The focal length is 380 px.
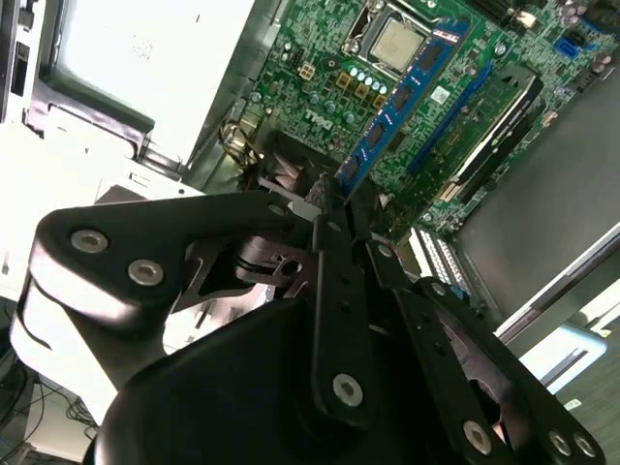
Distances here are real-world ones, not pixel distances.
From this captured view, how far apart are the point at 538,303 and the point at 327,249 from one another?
0.208 meters

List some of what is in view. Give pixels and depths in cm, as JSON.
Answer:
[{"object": "motherboard", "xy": [319, 54], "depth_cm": 31.4}, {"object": "thin blue-green circuit-board stick", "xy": [399, 97], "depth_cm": 14.0}]

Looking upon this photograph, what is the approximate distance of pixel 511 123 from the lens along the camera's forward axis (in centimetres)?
27.1

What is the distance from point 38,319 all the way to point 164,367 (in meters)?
0.034

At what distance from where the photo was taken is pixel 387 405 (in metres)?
0.074

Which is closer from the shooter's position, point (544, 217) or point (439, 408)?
point (439, 408)

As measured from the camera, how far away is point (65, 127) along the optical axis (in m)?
0.194

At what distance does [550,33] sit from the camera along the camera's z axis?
30.0cm

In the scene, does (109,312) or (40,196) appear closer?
(109,312)

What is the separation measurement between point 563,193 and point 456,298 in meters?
0.238

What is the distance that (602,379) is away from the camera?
1.819 metres

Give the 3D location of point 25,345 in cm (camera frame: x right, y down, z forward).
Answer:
(-6.2, 2.5, 8.3)

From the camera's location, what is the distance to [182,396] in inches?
2.29

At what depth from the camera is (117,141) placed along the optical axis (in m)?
0.198

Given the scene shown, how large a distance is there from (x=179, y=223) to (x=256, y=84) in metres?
0.269

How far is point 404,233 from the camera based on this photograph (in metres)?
0.322

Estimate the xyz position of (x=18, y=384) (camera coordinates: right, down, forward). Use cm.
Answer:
(-140.7, 74.7, 184.1)

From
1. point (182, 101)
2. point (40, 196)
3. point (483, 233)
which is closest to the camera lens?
point (182, 101)
